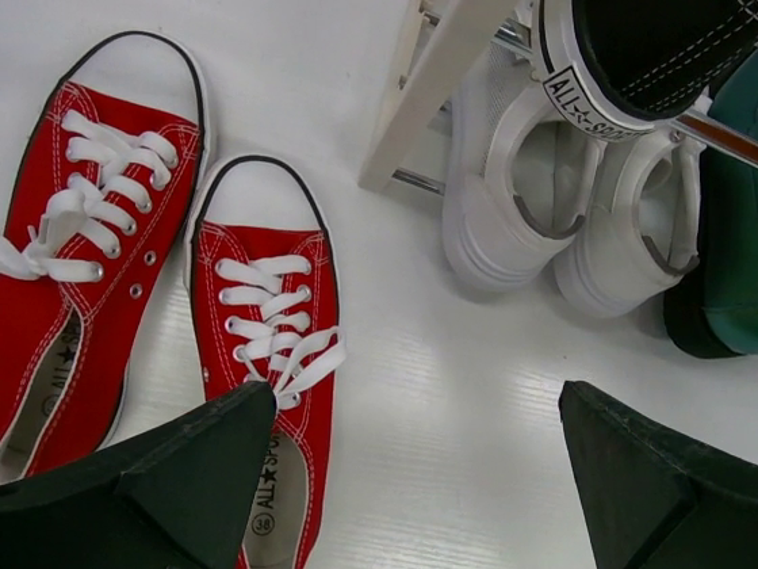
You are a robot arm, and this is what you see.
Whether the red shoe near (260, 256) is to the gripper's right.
No
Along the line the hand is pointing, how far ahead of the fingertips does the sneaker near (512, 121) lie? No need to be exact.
20 centimetres forward.
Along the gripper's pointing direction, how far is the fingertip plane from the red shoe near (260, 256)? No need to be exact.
The red shoe near (260, 256): 14 centimetres.
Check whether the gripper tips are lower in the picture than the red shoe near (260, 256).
Yes.
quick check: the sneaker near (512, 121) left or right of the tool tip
Hmm, right.
